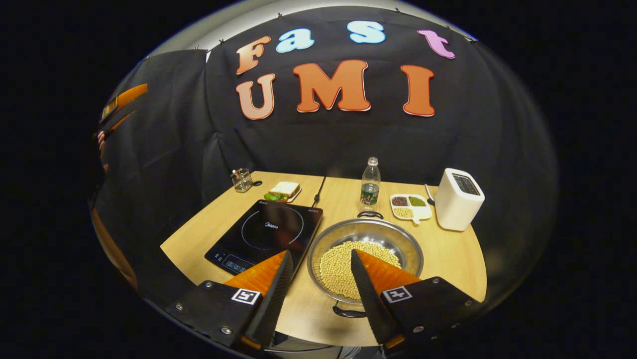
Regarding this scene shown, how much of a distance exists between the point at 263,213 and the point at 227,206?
7.97 inches

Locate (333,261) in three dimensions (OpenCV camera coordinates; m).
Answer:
(0.030, 0.190, 0.304)

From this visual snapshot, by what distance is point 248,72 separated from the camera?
1.809 feet

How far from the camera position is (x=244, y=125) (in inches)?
29.51

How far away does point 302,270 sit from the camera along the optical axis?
0.987 feet

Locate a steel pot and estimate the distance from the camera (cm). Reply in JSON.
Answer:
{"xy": [368, 239], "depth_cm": 35.2}

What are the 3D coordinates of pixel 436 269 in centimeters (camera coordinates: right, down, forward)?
(27.8, 23.0, 24.6)

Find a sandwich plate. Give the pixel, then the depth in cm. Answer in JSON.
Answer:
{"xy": [284, 190], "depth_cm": 56.3}

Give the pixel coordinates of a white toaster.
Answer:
[458, 198]

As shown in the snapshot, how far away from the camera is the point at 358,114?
1.963ft

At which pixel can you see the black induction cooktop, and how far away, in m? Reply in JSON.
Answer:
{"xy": [266, 232], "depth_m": 0.360}

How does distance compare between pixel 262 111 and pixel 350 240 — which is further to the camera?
pixel 262 111

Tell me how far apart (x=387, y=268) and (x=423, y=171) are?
2.330 ft

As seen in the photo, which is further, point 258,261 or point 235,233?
point 235,233

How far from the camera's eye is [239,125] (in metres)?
0.751

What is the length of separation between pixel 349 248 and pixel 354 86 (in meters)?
0.647

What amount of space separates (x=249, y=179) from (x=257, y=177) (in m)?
0.121

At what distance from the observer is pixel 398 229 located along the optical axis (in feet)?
1.032

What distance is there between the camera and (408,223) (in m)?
0.414

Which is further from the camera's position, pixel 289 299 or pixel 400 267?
pixel 400 267

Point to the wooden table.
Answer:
(453, 264)

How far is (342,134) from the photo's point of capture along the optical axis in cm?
66.7

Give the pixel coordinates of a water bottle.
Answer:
[370,181]
